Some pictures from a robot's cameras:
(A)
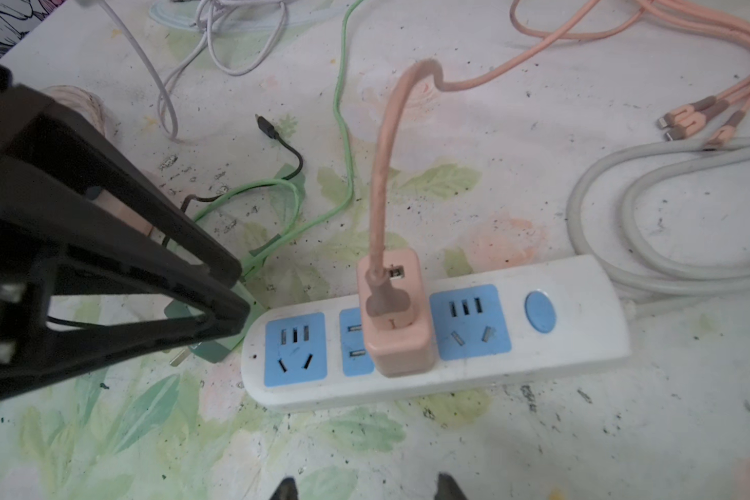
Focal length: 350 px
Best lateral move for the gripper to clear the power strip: left.
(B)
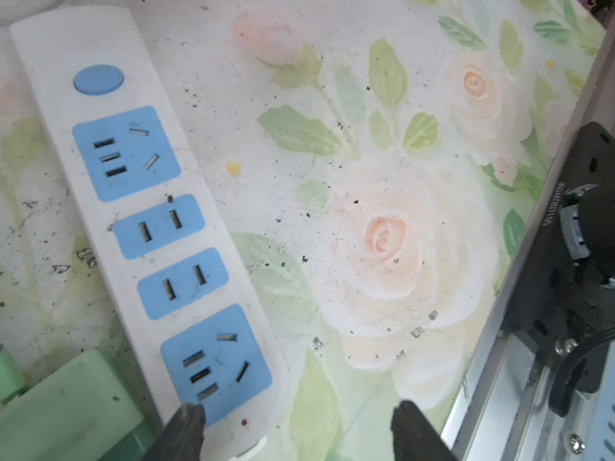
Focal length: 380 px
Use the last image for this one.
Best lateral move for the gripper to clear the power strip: right.
